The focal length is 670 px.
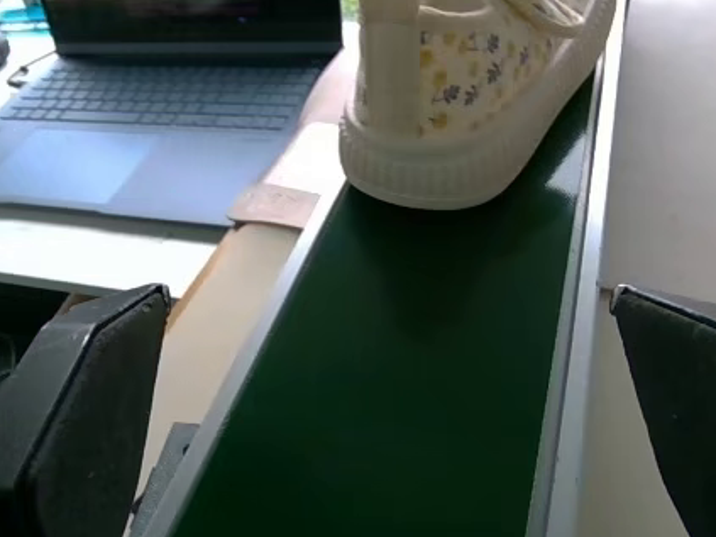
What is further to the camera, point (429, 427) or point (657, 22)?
point (657, 22)

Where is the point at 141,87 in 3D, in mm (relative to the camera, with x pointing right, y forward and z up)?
(-188, 575, 157)

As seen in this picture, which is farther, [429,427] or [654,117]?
[654,117]

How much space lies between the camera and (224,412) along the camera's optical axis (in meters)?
0.166

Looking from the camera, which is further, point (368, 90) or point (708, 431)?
point (368, 90)

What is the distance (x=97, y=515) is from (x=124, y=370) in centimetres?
1.8

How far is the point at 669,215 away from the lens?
0.955 ft

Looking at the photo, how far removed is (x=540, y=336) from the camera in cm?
17.0

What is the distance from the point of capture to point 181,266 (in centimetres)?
40.5

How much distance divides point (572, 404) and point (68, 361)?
0.120 m

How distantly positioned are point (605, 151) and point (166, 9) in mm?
469

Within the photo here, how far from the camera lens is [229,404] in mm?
167

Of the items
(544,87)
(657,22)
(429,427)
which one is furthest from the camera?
(657,22)

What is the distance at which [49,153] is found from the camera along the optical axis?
0.515m

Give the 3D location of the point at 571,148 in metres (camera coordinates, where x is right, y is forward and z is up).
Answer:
(0.072, 0.226, 0.040)

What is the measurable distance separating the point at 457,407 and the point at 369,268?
5.4 cm

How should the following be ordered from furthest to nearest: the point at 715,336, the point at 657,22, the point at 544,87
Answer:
the point at 657,22 → the point at 544,87 → the point at 715,336

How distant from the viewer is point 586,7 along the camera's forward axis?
0.215 metres

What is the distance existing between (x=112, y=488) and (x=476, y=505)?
86 mm

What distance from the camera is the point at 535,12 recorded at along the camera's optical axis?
0.194 meters

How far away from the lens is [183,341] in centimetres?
26.1

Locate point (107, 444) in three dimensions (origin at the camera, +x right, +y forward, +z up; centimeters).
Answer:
(-2.9, 7.5, -2.0)

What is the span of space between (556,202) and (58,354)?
167 mm
